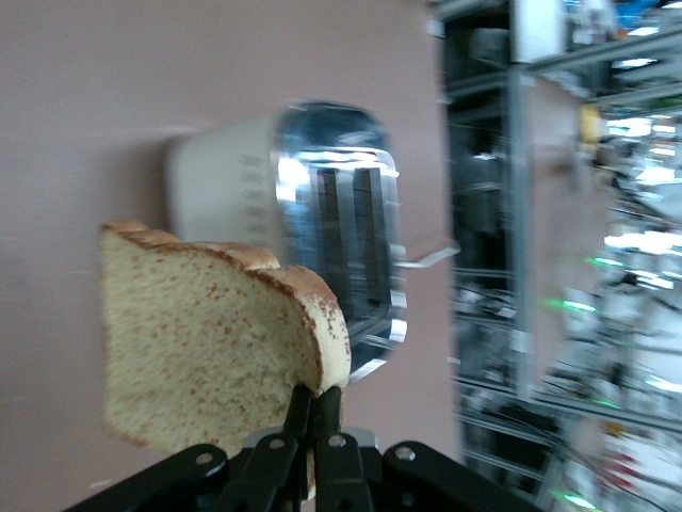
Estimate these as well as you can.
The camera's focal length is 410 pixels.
Which has more distance from the camera: the toaster at (330,229) or pixel (161,447)? Reply in plain English.
The toaster at (330,229) is further.
Which has more distance from the camera: pixel (584,63) or pixel (144,445)? Reply in plain English.
Pixel (584,63) is further.
Which has more distance from the camera: pixel (631,48) or pixel (566,186)? Reply in plain English.
Pixel (566,186) is further.
